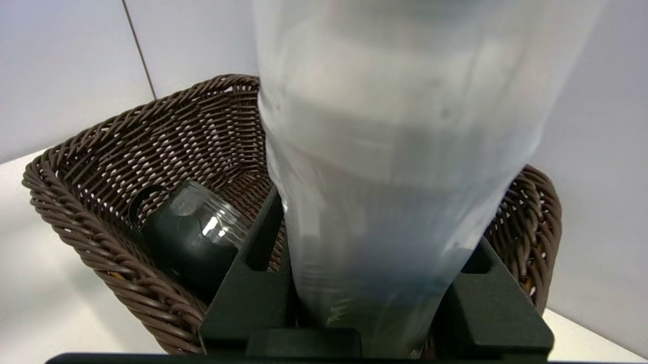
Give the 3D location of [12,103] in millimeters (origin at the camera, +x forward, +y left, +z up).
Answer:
(384, 369, 98)

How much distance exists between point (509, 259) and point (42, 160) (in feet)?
0.95

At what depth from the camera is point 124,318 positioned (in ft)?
0.79

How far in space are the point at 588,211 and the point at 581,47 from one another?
0.10 m

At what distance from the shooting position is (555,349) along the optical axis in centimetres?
22.8

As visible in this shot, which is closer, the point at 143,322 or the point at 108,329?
the point at 143,322

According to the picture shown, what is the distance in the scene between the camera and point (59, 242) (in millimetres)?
300

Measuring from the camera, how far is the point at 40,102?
404 millimetres

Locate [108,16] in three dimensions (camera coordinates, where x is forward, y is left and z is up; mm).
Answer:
(422, 283, 220)

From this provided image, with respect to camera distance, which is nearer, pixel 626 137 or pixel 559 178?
pixel 626 137

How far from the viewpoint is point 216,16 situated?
1.146 ft

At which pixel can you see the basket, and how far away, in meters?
(101, 201), 0.240 meters

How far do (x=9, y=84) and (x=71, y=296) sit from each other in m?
0.29

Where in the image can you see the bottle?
(395, 167)

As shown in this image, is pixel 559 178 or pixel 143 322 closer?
pixel 143 322

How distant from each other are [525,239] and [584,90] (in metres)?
0.09

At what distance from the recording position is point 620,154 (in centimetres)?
18.5

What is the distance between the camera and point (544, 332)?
0.07 meters

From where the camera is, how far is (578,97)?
18.6 cm
